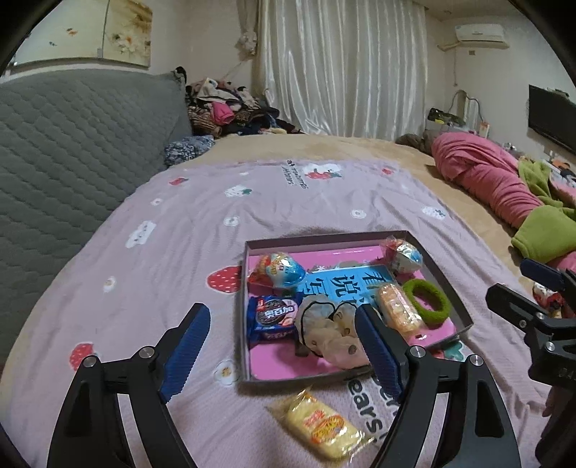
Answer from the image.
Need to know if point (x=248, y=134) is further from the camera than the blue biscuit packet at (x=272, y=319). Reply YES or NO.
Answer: YES
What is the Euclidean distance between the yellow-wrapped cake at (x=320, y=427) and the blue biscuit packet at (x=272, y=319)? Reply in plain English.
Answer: Somewhere around 134 mm.
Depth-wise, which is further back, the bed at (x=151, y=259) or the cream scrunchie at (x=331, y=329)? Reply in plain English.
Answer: The bed is further away.
